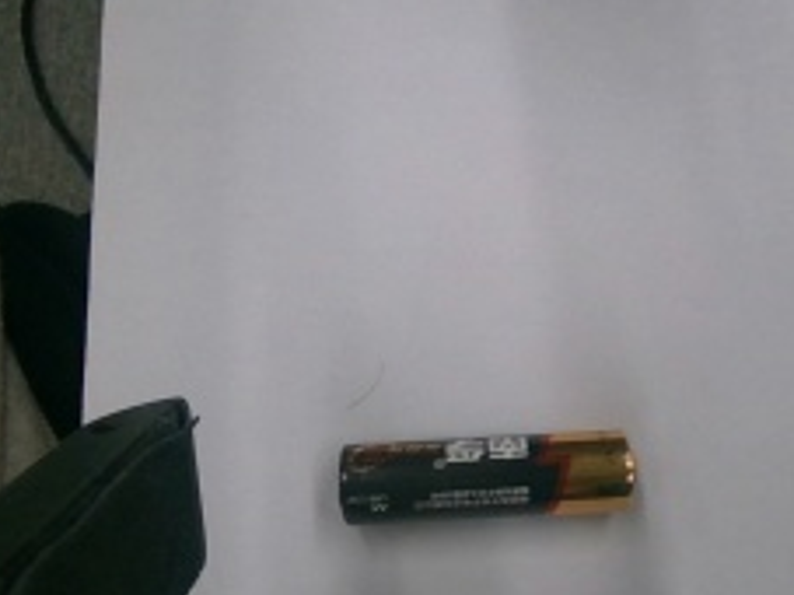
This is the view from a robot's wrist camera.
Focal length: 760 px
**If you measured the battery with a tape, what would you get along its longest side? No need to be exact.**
That's around 5 cm.

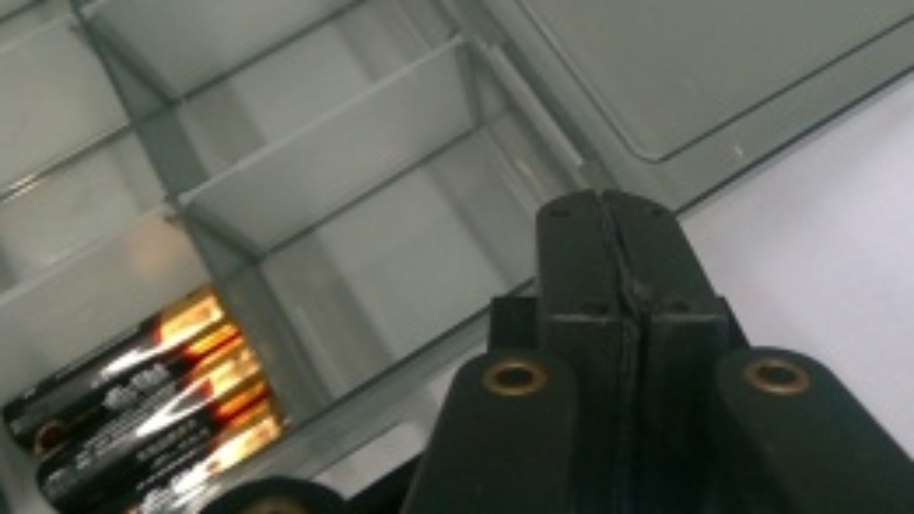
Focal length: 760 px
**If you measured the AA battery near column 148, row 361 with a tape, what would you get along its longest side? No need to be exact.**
That's around 5 cm.

